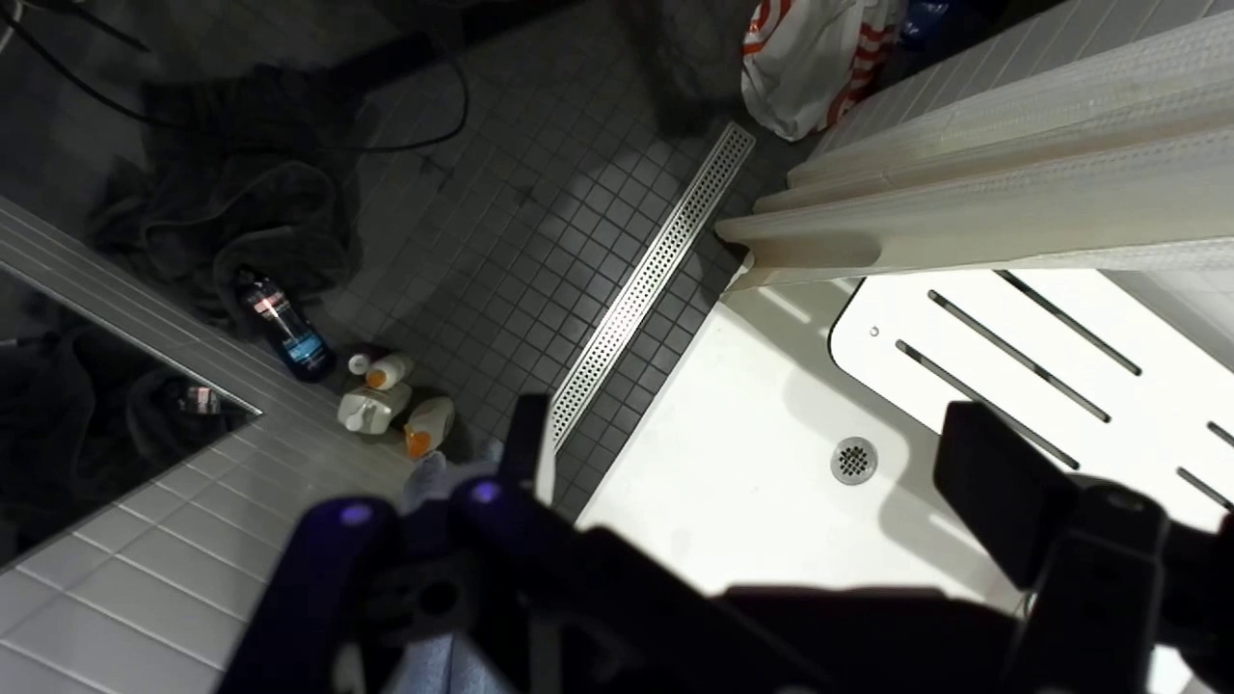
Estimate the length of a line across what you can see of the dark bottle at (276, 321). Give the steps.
Actual size: about 24.6 cm
Edge pixels: (238, 275), (324, 377)
Apparent size = sqrt((324 - 238)^2 + (377 - 275)^2) = 133 px
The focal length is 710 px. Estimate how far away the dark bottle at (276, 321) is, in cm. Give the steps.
Distance from the camera = focal length * actual size / apparent size = 710 * 24.6 / 133 = 131.3 cm
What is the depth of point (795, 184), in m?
1.436
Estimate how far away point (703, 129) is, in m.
1.496
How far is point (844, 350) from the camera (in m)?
1.064
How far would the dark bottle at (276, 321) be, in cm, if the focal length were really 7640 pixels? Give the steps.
Distance from the camera = focal length * actual size / apparent size = 7640 * 24.6 / 133 = 1413.1 cm
